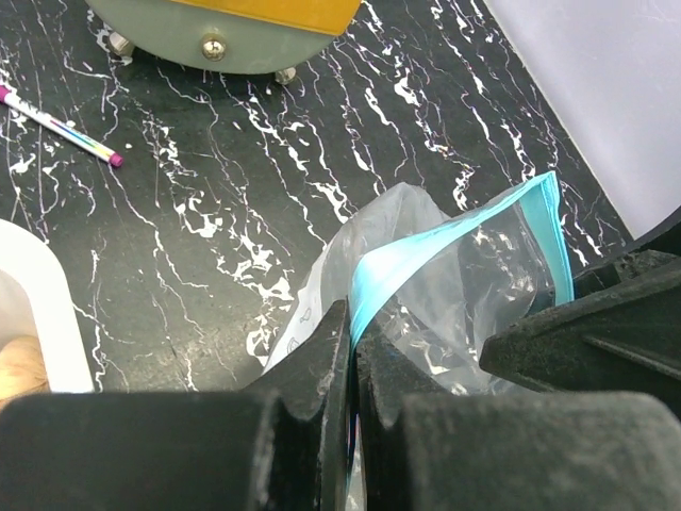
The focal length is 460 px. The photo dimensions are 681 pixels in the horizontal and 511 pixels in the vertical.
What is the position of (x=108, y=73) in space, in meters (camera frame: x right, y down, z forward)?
(-0.215, -0.168, 0.433)

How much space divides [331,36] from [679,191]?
0.499 m

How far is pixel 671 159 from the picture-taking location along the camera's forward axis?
58.4 cm

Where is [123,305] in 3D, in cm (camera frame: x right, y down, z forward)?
(-16.9, 3.9, 36.5)

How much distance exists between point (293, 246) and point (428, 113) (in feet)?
0.848

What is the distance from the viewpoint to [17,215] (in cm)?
36.2

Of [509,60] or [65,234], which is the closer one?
[65,234]

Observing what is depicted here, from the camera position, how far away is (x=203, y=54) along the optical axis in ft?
1.396

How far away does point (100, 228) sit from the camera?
38.0 centimetres

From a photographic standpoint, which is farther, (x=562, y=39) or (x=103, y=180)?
(x=562, y=39)

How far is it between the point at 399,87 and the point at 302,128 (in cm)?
15.1

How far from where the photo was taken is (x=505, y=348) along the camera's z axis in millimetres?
156

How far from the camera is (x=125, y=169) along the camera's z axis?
405 mm

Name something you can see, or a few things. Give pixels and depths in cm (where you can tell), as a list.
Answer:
- purple pen (35,110): 38.8 cm
- blue-green zipper (415,253)

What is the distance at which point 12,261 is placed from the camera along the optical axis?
8.62 inches

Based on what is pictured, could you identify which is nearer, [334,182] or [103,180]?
[103,180]

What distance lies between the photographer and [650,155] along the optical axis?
604mm

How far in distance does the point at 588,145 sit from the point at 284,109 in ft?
1.487
